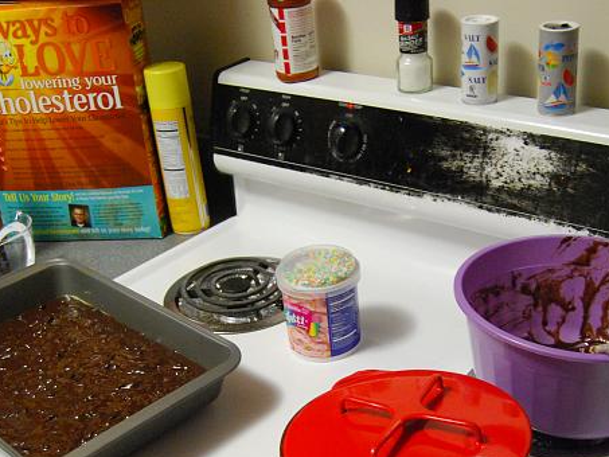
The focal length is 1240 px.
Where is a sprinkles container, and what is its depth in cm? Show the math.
Pixel: (320, 300)
Opposite edges: (315, 245), (327, 359)
Apparent size = √((327 - 315)² + (359 - 245)²) = 115 px
True size ≈ 11.2 cm
Distance = focal length × true size / apparent size = 1240 × 11.2 / 115 = 120.8 cm
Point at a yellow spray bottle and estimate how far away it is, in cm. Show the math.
Pixel: (176, 145)
Opposite edges: (163, 62), (192, 231)
Apparent size = √((192 - 163)² + (231 - 62)²) = 171 px
True size ≈ 20.1 cm
Distance = focal length × true size / apparent size = 1240 × 20.1 / 171 = 145.8 cm
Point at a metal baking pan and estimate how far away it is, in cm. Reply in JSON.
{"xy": [101, 297], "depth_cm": 129.1}
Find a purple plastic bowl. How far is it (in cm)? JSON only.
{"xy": [561, 316], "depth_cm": 118.9}
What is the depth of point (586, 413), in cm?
105.5
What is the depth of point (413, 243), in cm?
136.7
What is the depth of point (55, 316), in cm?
129.1
